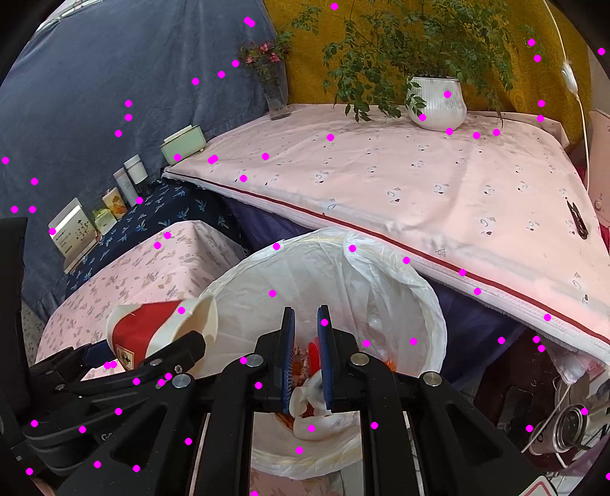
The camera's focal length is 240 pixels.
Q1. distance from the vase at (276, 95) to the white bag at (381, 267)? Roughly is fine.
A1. 103 centimeters

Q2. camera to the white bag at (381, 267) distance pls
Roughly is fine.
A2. 24 centimeters

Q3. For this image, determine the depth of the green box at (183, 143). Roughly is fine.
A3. 79 centimeters

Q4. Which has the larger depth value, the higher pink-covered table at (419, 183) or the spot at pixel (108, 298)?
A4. the spot at pixel (108, 298)

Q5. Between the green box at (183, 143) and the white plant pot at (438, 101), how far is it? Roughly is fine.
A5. 90 centimeters

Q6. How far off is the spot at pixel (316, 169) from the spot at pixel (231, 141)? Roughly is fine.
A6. 61 centimeters

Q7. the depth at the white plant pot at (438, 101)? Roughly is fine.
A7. 38 centimeters

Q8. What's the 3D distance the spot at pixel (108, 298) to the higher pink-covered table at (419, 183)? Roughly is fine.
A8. 59 centimeters

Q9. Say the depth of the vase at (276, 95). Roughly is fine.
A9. 90 centimeters

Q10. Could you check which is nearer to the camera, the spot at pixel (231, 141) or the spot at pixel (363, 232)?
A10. the spot at pixel (363, 232)

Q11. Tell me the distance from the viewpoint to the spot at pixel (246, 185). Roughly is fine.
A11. 42 centimeters

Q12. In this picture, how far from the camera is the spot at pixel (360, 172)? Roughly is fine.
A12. 35 centimeters

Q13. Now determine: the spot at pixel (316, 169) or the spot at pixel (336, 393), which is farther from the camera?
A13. the spot at pixel (316, 169)

